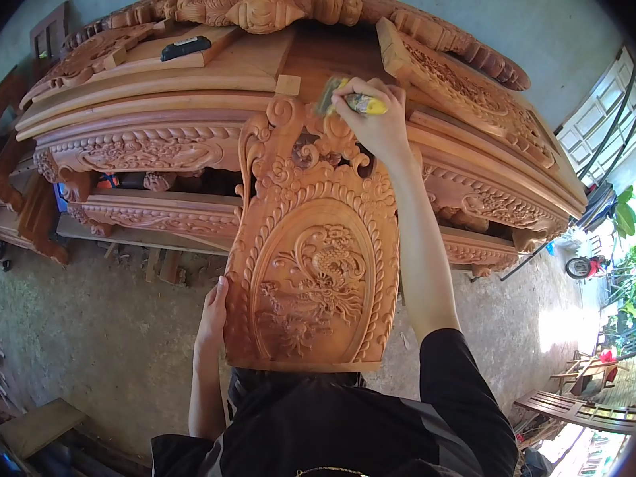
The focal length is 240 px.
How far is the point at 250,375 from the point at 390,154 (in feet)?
1.698

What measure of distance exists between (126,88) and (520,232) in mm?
1628

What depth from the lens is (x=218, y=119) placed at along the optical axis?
450 millimetres

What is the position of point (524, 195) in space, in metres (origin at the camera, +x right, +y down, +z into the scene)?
(0.730, -0.156, 0.618)

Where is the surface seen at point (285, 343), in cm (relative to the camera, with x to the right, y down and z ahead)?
(-7.0, 22.7, 49.1)

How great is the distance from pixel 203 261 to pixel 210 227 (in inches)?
32.63

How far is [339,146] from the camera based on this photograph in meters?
0.426

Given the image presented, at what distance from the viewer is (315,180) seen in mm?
436

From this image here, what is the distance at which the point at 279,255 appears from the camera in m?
0.475

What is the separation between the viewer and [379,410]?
28.6cm

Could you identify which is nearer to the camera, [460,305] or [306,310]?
[306,310]

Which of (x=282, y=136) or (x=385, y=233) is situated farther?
(x=385, y=233)

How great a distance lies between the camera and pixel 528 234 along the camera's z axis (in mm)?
866

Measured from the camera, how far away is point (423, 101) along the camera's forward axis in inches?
16.86

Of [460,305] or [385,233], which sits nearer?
[385,233]

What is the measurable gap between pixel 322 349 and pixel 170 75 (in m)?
0.690

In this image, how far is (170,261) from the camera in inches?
53.37

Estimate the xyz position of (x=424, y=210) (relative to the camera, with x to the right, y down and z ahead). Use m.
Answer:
(0.153, -0.041, 0.325)

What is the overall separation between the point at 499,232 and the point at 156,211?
1845mm

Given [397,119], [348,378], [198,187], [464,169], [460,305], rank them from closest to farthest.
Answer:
[397,119] < [348,378] < [464,169] < [198,187] < [460,305]

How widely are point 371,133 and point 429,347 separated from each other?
31.7 cm

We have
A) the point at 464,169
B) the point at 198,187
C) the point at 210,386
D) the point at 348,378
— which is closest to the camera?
the point at 210,386

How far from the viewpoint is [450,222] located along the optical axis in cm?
107.5
